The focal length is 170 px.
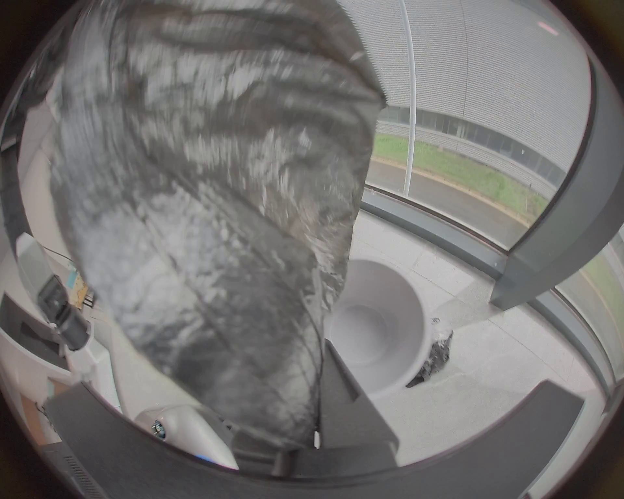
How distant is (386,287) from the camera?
0.30 meters

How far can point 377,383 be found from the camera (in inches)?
8.10

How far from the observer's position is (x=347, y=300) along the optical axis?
447 millimetres

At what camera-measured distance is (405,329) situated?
0.895 feet

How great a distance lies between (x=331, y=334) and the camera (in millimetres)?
443
